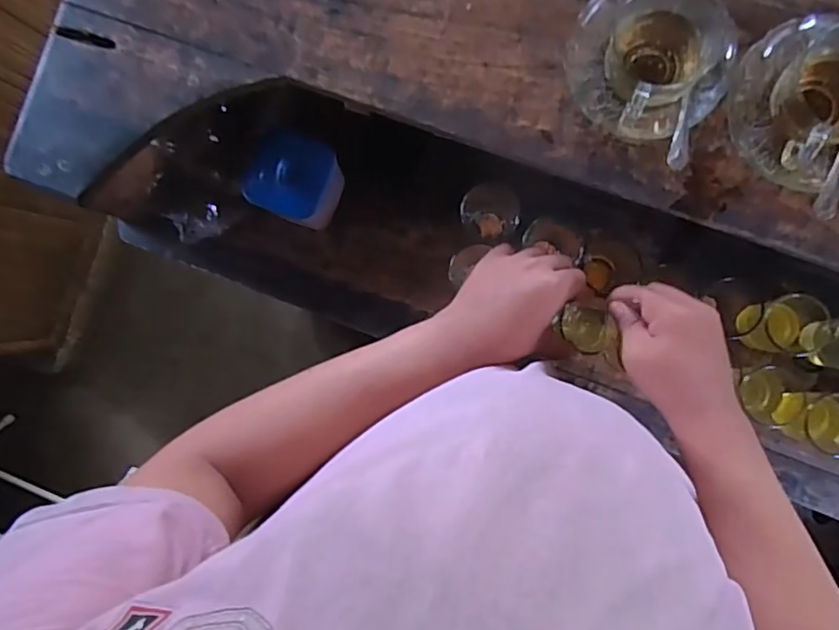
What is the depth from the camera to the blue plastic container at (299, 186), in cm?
63.1
